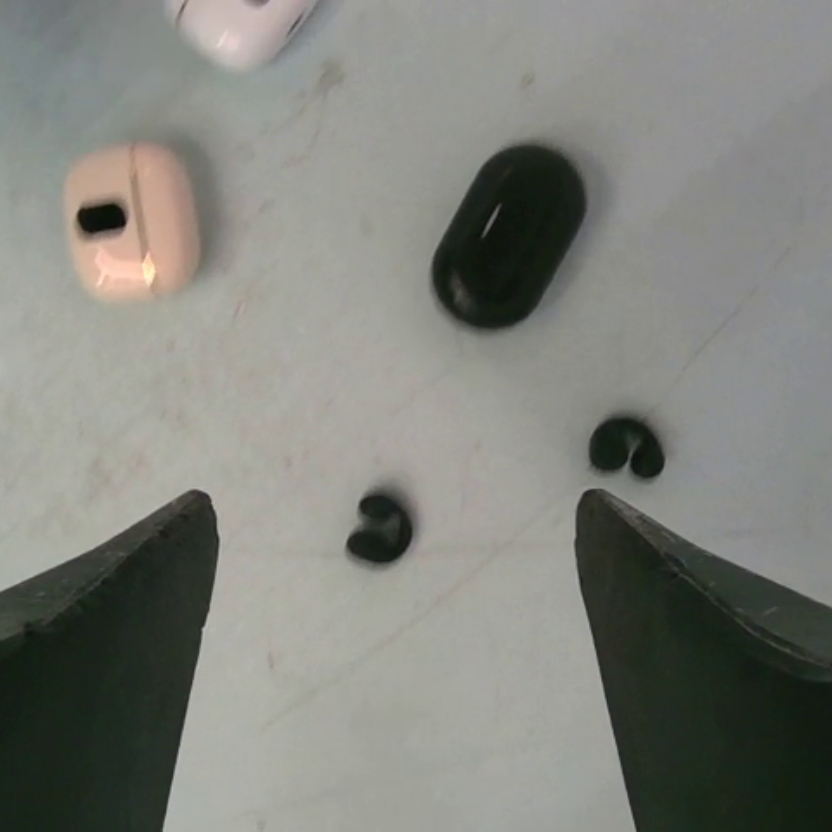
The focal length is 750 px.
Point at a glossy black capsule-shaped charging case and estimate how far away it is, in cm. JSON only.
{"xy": [520, 215], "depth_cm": 24.7}
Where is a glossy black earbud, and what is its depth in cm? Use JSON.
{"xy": [621, 442], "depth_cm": 25.9}
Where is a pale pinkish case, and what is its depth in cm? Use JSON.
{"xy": [127, 191], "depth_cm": 25.1}
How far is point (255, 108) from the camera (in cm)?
27.2
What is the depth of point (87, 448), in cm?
28.0
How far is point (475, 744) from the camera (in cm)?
27.5
